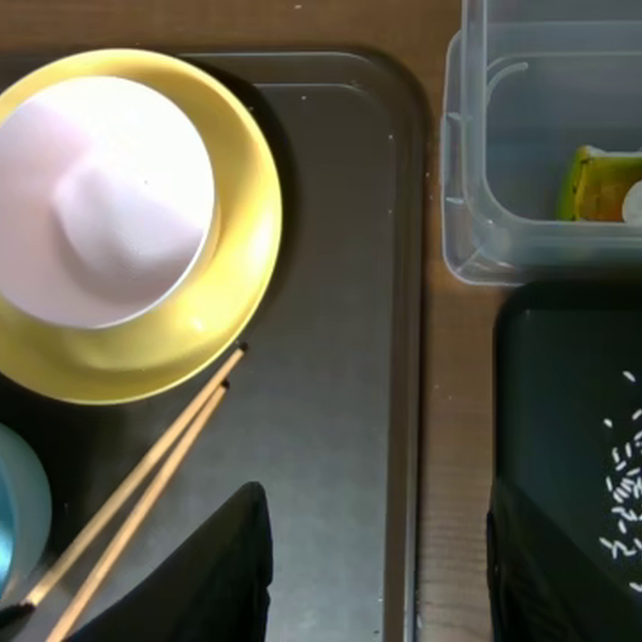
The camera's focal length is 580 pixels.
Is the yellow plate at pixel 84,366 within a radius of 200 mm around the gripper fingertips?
No
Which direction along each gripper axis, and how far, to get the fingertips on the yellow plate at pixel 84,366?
Left 152 mm, down 80 mm, forward 196 mm
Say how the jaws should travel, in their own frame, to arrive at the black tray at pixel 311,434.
Left 30 mm, down 107 mm, forward 175 mm
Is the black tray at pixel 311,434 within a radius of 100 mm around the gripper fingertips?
No
